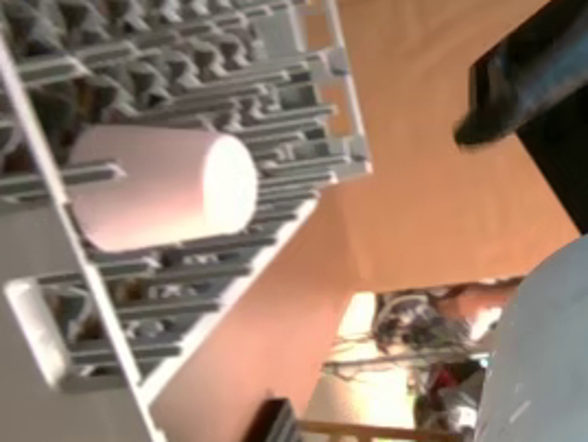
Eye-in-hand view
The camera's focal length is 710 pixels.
Q1. In this image, which is closer: the surface at (335, 283) or the surface at (197, 208)?
A1. The surface at (197, 208) sits closer.

Q2. Determine whether the surface at (407, 403) is positioned farther from the camera than the surface at (374, 165). Return a boolean.
A2. True

Q3. Please give distance of the surface at (333, 254) from the surface at (374, 233). I need it in centimetres.
A3. ~9 cm

Q4. How far is the surface at (197, 208) to the surface at (335, 283)? I need it in centimetres.
A4. I get 55 cm.

Q5. From the camera, how far is the surface at (479, 171)? I need it in centimetres.
A5. About 93 cm.

Q6. Quick one: depth of the surface at (374, 233)? I need it in centimetres.
A6. It's roughly 102 cm from the lens.

